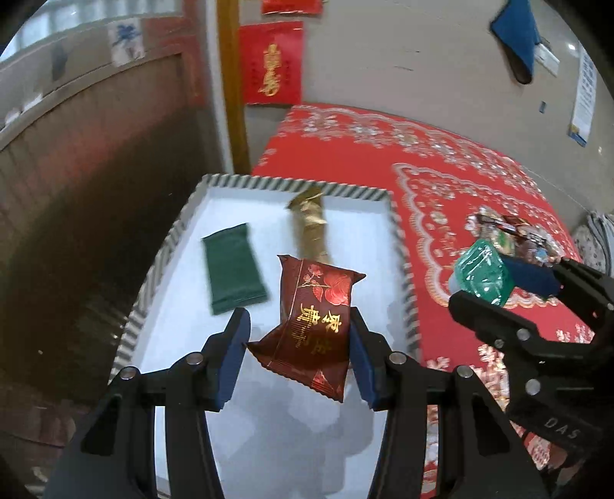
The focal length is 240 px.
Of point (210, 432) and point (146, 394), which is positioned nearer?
point (146, 394)

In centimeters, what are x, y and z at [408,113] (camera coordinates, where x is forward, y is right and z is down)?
(56.1, 34.1, -41.6)

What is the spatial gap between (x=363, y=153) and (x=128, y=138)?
41.4 centimetres

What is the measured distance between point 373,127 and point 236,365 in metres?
0.558

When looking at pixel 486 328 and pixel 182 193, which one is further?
pixel 182 193

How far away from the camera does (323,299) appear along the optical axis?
0.357ft

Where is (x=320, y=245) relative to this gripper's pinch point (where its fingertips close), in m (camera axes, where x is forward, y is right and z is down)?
(0.078, 0.022, -0.041)

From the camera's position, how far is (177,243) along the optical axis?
22.1 cm

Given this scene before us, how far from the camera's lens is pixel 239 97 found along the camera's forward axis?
57.2 cm

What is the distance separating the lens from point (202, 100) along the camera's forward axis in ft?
1.567

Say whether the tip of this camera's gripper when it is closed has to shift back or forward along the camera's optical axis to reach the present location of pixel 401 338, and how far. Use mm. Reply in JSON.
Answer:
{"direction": "forward", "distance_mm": 48}

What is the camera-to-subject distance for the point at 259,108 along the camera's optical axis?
0.629m

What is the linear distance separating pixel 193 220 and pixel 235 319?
18.1cm

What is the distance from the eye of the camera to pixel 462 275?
4.11 inches

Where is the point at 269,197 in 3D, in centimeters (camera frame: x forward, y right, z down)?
(27.9, -3.1, -6.5)

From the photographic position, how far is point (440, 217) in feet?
0.963

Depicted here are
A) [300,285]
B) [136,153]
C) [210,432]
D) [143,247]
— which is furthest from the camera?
[143,247]

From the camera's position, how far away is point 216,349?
8.4 centimetres

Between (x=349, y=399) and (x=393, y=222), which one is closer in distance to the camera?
(x=349, y=399)

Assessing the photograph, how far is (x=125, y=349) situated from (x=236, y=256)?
0.449 feet

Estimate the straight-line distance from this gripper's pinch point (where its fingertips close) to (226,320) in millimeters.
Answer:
90

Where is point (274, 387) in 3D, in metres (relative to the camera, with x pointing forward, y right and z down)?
(0.160, -0.016, 0.104)

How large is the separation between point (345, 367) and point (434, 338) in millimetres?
143

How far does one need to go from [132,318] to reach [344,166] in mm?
350

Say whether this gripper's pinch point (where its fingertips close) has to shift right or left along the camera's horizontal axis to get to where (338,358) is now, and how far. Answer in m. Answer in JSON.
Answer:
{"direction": "right", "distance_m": 0.020}

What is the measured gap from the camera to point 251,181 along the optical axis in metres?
0.267

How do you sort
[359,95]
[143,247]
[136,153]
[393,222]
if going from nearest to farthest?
[393,222], [136,153], [143,247], [359,95]
